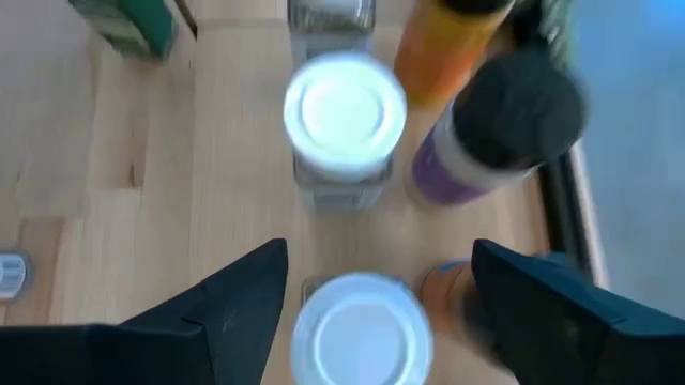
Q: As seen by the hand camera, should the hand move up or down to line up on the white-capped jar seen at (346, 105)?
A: It's up.
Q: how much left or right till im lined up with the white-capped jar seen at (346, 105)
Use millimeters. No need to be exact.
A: That's 12 millimeters left.
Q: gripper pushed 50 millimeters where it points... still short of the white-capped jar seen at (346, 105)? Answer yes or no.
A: No.
